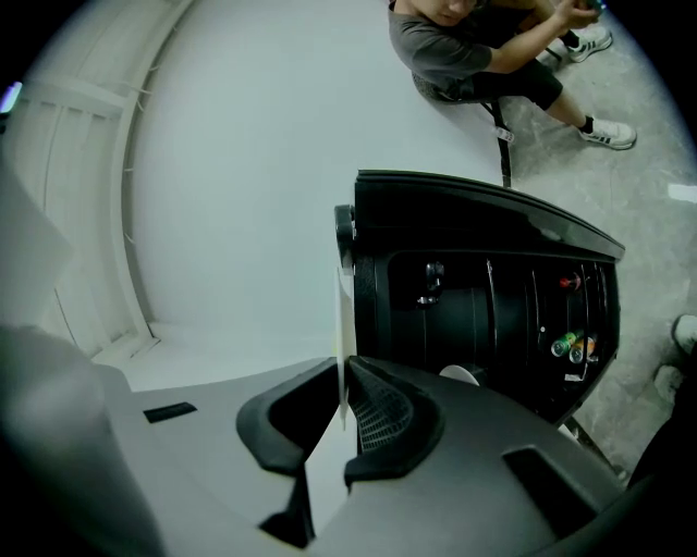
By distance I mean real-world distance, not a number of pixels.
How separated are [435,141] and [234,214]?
1018 millimetres

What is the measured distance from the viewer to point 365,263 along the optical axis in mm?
159

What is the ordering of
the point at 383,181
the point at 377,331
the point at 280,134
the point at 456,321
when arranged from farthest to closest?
the point at 280,134 → the point at 456,321 → the point at 377,331 → the point at 383,181

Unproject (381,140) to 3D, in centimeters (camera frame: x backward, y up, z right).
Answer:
(-60.0, 61.3, 14.8)

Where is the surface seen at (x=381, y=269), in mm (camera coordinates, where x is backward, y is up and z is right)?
(-158, 9, 32)

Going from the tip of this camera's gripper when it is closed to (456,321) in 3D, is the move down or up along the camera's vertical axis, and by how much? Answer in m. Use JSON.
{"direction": "down", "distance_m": 0.074}

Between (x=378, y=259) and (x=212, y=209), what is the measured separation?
90.6 centimetres

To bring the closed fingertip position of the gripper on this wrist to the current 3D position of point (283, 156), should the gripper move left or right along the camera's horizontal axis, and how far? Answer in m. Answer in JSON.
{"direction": "left", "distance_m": 0.279}

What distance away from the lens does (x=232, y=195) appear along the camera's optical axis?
63.2cm

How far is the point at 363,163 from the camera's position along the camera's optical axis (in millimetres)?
619

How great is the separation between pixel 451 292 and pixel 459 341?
14.8 centimetres

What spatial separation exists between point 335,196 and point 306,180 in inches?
5.84

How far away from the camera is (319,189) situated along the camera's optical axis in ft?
2.101

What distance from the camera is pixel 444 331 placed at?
412mm

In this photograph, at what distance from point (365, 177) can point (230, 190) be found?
844 mm

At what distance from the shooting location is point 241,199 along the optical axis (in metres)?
0.639

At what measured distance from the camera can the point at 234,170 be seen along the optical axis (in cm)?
60.5

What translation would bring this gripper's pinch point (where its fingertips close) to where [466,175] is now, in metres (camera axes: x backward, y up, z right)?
(-0.528, 0.563, 0.594)

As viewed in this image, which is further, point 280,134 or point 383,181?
point 280,134

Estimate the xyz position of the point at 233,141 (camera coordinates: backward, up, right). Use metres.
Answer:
(-0.563, 0.665, -0.559)

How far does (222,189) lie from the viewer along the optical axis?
2.047 ft

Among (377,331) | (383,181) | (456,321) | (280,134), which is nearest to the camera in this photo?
(383,181)

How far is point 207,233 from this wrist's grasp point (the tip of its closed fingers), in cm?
93.2

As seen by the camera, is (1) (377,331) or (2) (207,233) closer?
(1) (377,331)

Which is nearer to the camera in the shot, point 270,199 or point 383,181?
point 383,181

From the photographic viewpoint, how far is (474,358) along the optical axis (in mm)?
407

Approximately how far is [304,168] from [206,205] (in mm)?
537
